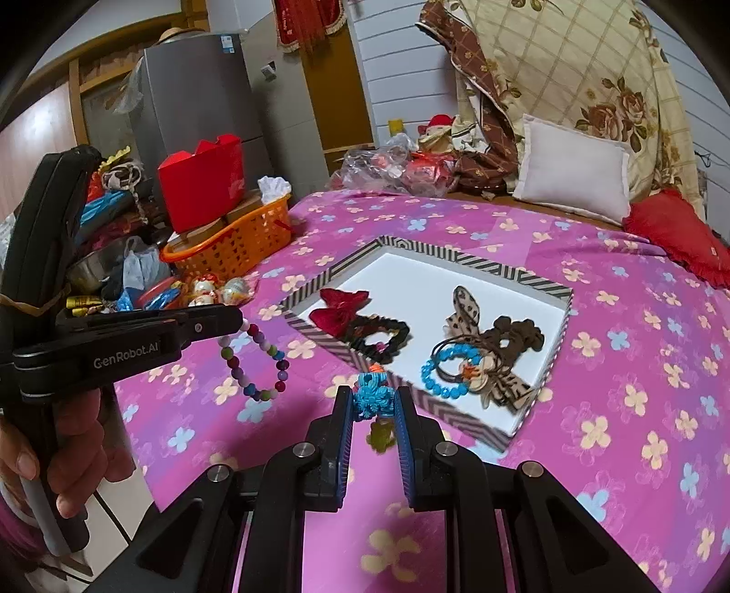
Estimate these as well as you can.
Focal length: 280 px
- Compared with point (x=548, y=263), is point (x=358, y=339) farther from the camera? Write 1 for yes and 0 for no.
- 0
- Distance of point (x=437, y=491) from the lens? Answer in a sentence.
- The distance from the camera to point (x=437, y=491) comes out to 6.3cm.
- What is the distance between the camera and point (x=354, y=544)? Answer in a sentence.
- The depth of point (x=354, y=544) is 17.1cm.
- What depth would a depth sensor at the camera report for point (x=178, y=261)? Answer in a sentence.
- Point (x=178, y=261) appears at a camera distance of 48.9cm.
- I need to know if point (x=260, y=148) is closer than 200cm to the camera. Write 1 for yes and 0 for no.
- 1
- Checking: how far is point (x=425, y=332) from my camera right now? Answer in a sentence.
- The depth of point (x=425, y=332) is 33.3cm.
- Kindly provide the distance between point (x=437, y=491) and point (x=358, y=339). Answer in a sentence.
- Between point (x=437, y=491) and point (x=358, y=339), the distance is 25.7cm.
